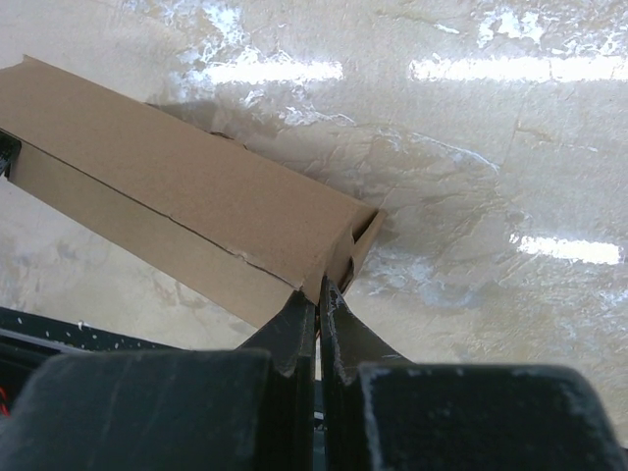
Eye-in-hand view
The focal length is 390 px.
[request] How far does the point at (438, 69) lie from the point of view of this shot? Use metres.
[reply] Approx. 0.202 metres
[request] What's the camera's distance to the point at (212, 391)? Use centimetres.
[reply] Approx. 3.2 centimetres
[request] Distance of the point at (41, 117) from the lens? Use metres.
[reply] Approx. 0.163 metres
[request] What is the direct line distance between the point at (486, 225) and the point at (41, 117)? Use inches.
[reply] Approx. 8.7 inches
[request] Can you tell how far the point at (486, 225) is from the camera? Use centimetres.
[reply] Approx. 21.5 centimetres
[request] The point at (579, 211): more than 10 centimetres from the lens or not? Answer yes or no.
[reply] Yes
